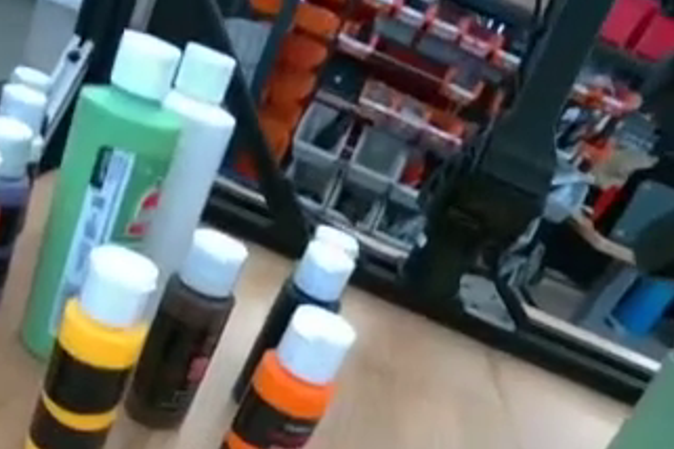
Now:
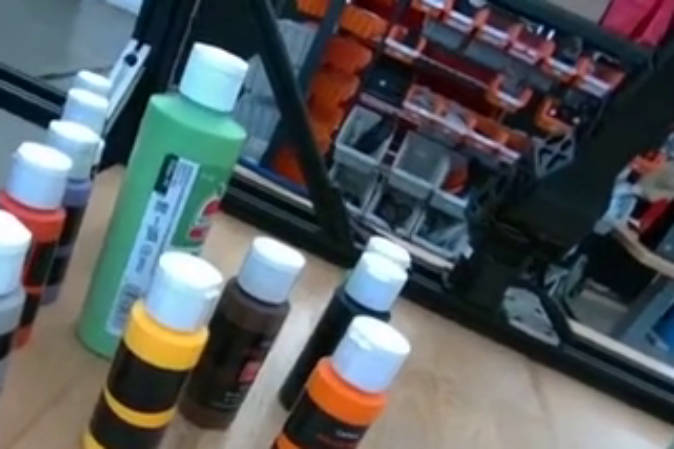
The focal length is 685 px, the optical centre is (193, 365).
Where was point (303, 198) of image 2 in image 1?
[256, 193]
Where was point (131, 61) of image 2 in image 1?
[74, 58]
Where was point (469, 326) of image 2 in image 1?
[425, 314]
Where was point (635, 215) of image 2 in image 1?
[588, 202]
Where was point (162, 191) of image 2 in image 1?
[98, 186]
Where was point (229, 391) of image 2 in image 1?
[177, 389]
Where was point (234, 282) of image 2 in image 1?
[175, 277]
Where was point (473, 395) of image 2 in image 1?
[431, 384]
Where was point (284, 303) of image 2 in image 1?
[229, 296]
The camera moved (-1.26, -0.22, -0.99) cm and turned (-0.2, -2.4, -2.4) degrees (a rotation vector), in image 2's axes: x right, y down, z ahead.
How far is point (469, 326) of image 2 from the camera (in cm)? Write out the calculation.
In image 1: (425, 314)
Lens distortion: small
Without the rotation = (425, 314) rotated by (0.2, 2.4, 2.4) degrees = (460, 321)
Shift in x = 460 - 469 = -9 px, too small to triangulate
Estimated depth: about 61.8 cm
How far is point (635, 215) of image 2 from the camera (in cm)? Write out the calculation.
In image 1: (588, 202)
Lens distortion: small
Without the rotation = (588, 202) rotated by (0.2, 2.4, 2.4) degrees = (634, 213)
Shift in y = 213 - 215 = -2 px, too small to triangulate
Estimated depth: about 204.3 cm
